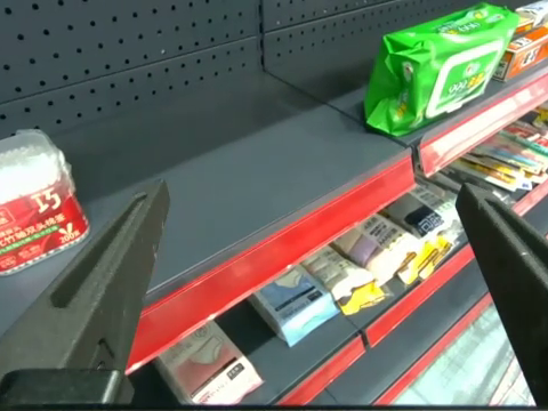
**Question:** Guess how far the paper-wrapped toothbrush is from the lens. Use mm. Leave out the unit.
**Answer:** no paper-wrapped toothbrush in this image

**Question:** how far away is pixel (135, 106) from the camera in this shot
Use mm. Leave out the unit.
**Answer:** 531

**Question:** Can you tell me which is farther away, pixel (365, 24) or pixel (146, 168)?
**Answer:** pixel (365, 24)

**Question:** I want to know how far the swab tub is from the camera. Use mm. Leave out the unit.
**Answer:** 281

